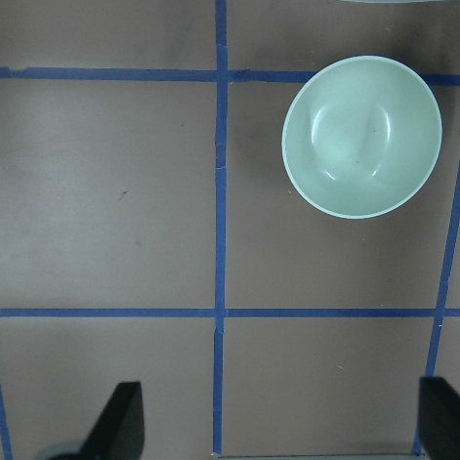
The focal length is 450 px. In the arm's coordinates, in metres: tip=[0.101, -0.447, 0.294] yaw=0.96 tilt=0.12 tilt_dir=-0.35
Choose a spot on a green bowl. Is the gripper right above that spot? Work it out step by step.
Green bowl: at (362, 137)
Where the gripper would land: (246, 214)
Gap right in the picture ~ 0.111 m
Gap up in the picture ~ 0.075 m
Picture right, in the arm's axes = (cos(yaw), sin(yaw)) = (cos(0.96), sin(0.96)) = (0.574, 0.819)
Picture up, in the arm's axes = (-sin(yaw), cos(yaw)) = (-0.819, 0.574)
Move = gap right * picture right + gap up * picture up = 0.111 * (0.574, 0.819) + 0.075 * (-0.819, 0.574) = (0.002, 0.134) m
New position = tip + move = (0.101, -0.447) + (0.002, 0.134) = (0.103, -0.313) m
Distance to move = sqrt(0.002**2 + 0.134**2) = 0.134 m
Lined up (within 0.02 m)? 0.134 >= 0.02, so no
